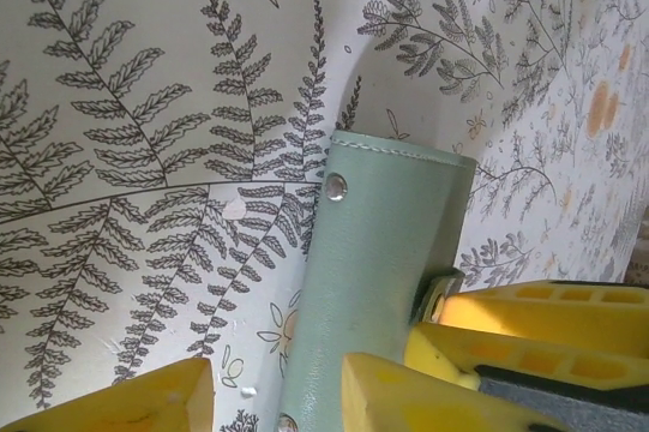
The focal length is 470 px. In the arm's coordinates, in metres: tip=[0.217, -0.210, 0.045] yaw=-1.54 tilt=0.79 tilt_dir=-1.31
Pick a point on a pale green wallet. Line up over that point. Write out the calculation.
Pale green wallet: pixel (394, 195)
Where the gripper would land: (185, 320)
Error right in the image ≈ 0.056 m
Error up in the image ≈ 0.025 m
Image right, in the arm's axes = (cos(yaw), sin(yaw)) = (cos(-1.54), sin(-1.54)) = (0.031, -1.000)
Image up, in the arm's axes = (-sin(yaw), cos(yaw)) = (1.000, 0.031)
Move = error right · image right + error up · image up = 0.056 · (0.031, -1.000) + 0.025 · (1.000, 0.031) = (0.027, -0.055) m
Goal = tip + move = (0.217, -0.210) + (0.027, -0.055) = (0.244, -0.265) m
Length of the move = √(0.027² + (-0.055)²) = 0.061 m
Lined up before moving (within 0.02 m)? 0.061 ≥ 0.02, so no
